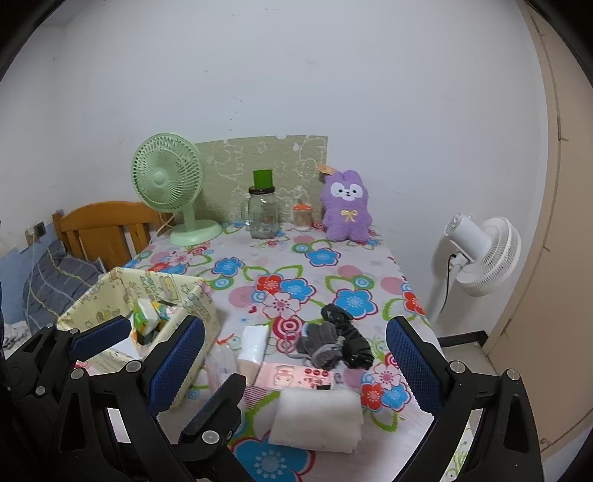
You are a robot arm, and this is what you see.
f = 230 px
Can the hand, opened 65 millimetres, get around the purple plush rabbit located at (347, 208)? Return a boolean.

False

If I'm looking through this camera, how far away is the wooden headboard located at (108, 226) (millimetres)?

~764 millimetres.

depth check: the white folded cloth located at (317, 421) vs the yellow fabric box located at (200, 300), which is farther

The yellow fabric box.

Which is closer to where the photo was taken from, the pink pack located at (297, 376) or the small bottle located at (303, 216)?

The pink pack.

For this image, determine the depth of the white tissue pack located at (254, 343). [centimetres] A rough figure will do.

~29 centimetres.

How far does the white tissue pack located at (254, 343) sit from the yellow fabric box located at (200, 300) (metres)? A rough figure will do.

~0.09 metres.

